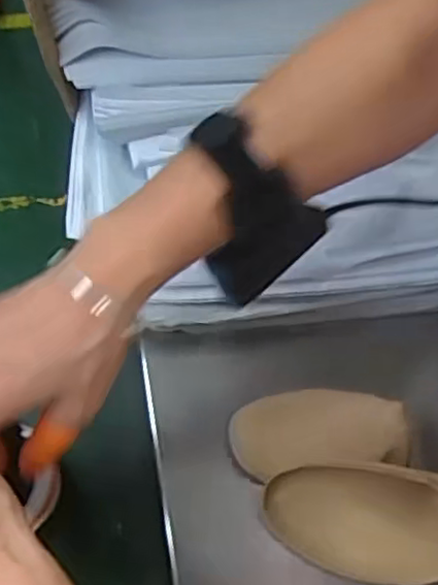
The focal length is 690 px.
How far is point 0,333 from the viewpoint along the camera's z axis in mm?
323

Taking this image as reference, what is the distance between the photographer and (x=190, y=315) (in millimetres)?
485

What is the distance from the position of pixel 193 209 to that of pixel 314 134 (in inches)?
2.53

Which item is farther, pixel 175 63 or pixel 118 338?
pixel 175 63

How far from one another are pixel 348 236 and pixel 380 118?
7.24 inches

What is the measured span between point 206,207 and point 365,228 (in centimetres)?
20.8

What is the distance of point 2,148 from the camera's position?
61.4cm

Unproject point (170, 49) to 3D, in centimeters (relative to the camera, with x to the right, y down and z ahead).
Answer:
(-3.3, -16.3, 46.0)

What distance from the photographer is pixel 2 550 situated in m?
0.241

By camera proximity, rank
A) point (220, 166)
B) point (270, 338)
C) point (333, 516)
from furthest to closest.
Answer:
point (270, 338), point (333, 516), point (220, 166)

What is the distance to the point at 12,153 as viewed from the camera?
2.024 ft

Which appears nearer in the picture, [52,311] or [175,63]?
[52,311]

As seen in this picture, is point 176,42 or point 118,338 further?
point 176,42

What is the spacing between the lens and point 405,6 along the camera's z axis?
30.6cm

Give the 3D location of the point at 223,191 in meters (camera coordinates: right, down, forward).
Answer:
(0.002, -0.046, 0.316)

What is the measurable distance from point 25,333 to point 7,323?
0.015m

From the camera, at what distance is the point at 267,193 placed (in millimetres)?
323

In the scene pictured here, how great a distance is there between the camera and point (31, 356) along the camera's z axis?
1.025 ft

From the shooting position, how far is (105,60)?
457 millimetres

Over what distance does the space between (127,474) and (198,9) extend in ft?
1.058

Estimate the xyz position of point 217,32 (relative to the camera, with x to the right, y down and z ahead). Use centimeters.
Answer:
(-0.1, -17.6, 46.8)

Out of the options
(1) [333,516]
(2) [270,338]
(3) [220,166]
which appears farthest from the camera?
(2) [270,338]

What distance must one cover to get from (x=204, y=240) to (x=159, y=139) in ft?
0.605
